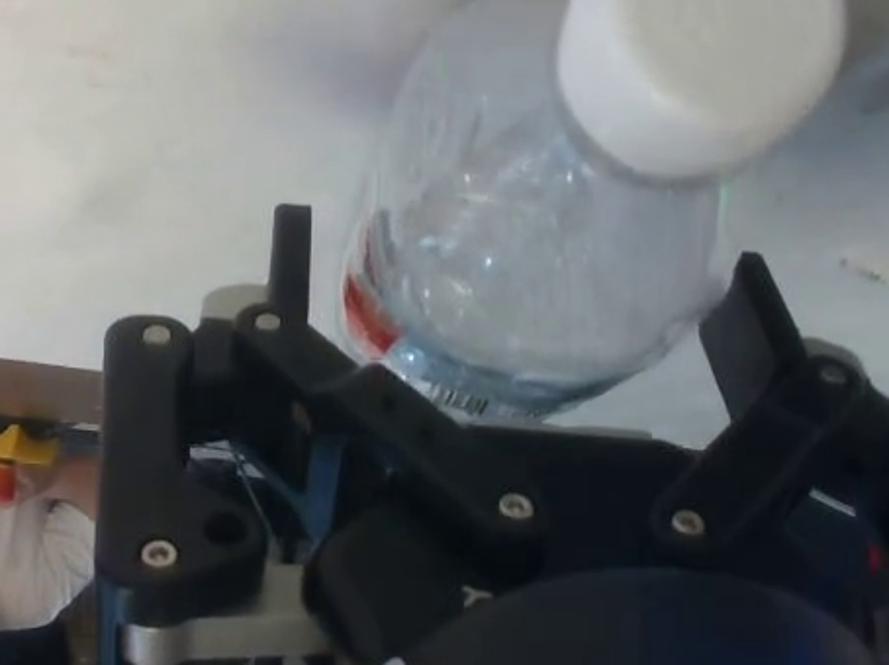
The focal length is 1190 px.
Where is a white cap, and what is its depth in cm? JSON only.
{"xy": [700, 40], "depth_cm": 14.1}
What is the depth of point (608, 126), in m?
0.153
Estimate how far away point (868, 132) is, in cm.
25.6
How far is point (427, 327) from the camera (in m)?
0.207
